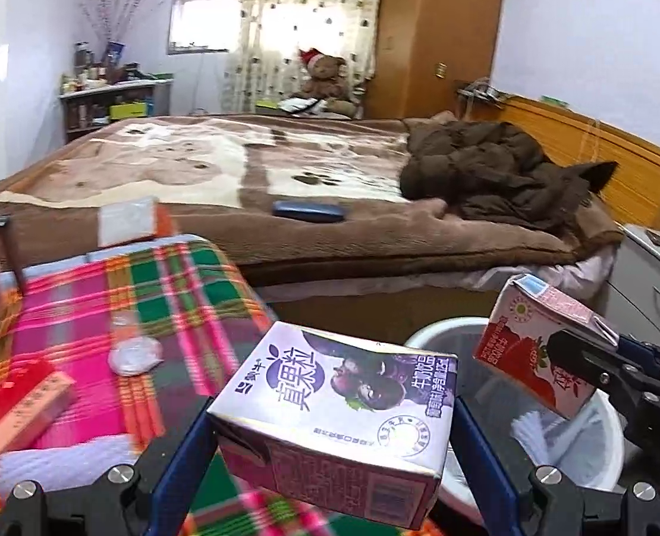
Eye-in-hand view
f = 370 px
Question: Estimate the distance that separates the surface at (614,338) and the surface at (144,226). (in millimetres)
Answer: 505 mm.

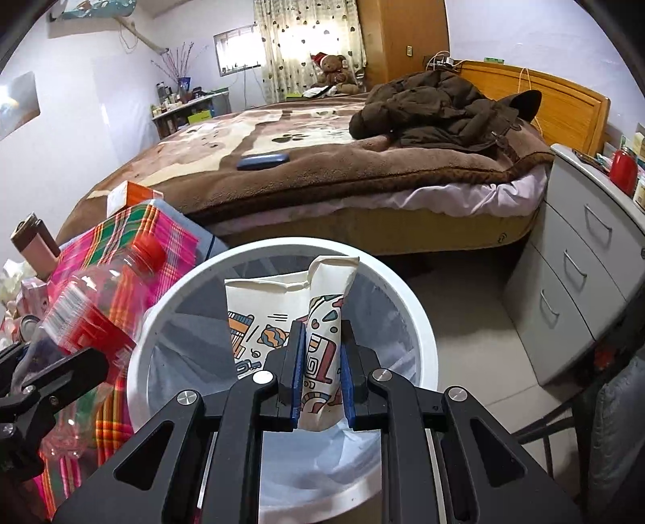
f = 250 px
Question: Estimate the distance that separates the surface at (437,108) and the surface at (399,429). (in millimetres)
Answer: 758 mm.

